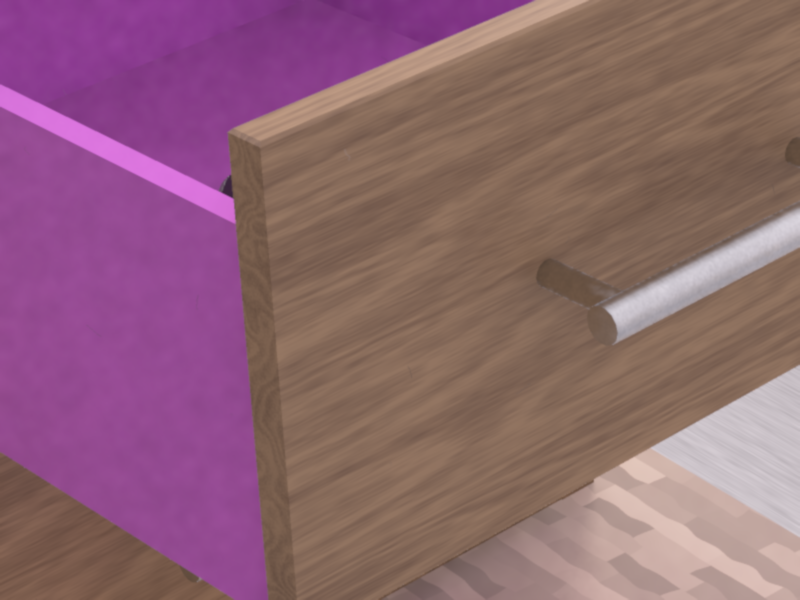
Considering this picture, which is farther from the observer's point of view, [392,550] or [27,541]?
[27,541]

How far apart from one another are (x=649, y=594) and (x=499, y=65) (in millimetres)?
391

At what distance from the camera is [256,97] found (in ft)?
3.470

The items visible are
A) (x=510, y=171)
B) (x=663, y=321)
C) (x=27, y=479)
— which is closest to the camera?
(x=510, y=171)

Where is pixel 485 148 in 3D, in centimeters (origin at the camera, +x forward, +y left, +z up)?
(75.9, -2.1, 3.8)

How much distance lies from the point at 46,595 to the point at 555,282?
264 millimetres

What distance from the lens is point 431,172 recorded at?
0.749 m

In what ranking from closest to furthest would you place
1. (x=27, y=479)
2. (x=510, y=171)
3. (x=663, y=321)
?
(x=510, y=171) → (x=663, y=321) → (x=27, y=479)

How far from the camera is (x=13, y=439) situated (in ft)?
2.814

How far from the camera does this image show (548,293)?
795mm

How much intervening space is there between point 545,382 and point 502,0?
0.890ft

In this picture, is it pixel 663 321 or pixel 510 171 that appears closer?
pixel 510 171

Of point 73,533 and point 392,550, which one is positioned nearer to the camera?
point 392,550

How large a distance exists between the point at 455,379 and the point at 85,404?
0.348 ft

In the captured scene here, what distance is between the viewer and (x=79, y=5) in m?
1.058

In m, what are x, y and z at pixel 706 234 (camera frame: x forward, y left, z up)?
(0.832, -0.084, 0.018)

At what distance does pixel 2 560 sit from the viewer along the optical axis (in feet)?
3.139

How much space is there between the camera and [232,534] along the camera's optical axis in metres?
0.785

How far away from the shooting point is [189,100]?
1058 mm

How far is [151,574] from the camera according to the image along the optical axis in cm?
100.4

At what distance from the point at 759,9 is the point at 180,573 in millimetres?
311

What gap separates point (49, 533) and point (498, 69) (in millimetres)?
285

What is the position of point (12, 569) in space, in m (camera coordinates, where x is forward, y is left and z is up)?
(0.961, 0.122, -0.085)
